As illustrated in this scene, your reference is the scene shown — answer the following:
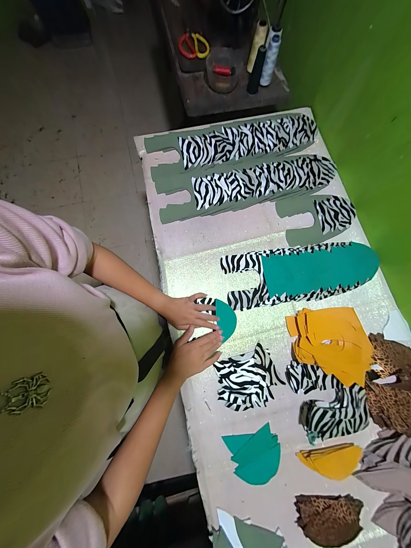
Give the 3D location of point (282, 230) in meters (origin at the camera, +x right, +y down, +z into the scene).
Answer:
(0.232, -0.131, 0.544)

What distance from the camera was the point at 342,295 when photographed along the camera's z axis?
504 millimetres

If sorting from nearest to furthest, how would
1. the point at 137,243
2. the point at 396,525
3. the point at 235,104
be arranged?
the point at 396,525, the point at 235,104, the point at 137,243

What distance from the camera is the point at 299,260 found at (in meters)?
0.51

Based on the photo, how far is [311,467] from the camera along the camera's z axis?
41.6 centimetres

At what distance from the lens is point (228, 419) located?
43.7 cm

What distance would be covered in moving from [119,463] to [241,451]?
0.28 metres

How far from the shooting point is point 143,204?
1.37 m

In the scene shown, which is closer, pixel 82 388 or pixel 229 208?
pixel 82 388

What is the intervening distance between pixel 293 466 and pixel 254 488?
0.336ft

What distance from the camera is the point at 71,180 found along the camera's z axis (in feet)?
4.34

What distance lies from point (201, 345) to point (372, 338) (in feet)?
1.48

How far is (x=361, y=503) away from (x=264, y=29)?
4.254 feet

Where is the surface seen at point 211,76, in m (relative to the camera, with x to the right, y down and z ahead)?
(0.022, -0.708, 0.648)

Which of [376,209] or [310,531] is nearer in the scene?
[310,531]

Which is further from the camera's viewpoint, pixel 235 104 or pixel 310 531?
pixel 235 104

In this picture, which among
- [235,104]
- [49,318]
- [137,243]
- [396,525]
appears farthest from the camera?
[137,243]

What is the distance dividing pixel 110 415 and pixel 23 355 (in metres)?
0.12

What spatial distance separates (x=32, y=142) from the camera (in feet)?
4.38

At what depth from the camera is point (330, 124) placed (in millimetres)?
589

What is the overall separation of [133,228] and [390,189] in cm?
133.0

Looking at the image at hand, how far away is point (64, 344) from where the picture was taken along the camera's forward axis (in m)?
0.19

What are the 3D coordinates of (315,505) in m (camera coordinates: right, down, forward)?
(0.240, 0.504, 0.395)
